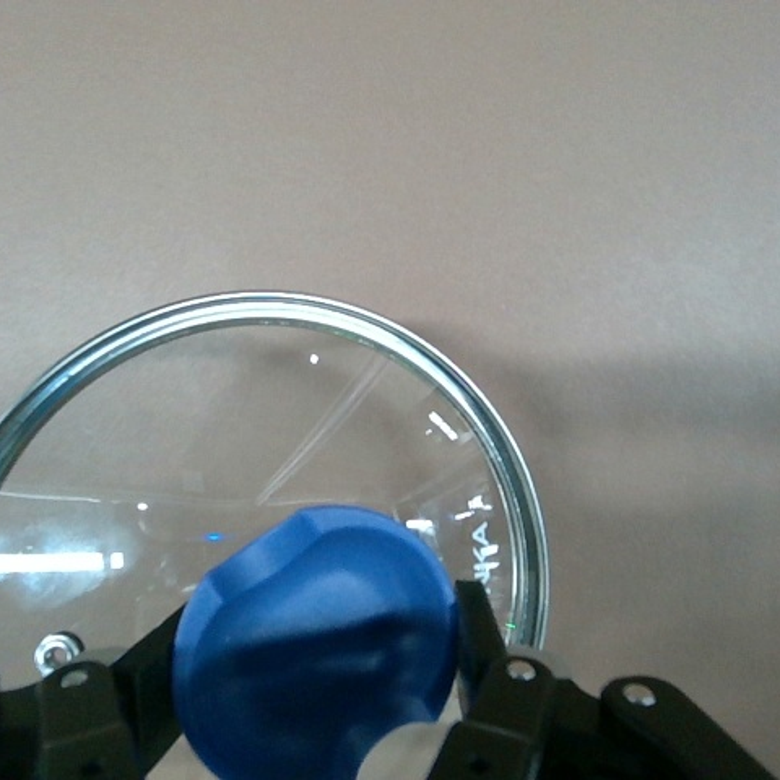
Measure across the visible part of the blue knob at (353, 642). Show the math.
Real size ≈ 5.6 cm
Edge pixels: (176, 642), (455, 642)
Size in the image = 455 − 176 = 279 px
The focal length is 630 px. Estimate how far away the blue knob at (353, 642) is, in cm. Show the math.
Distance from the camera = focal length × real size / size in the image = 630 × 5.6 / 279 = 12.6 cm
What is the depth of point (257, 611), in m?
0.122
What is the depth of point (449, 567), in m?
0.246
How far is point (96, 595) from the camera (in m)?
0.247
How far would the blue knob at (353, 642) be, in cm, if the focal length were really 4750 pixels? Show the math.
Distance from the camera = focal length × real size / size in the image = 4750 × 5.6 / 279 = 95.3 cm
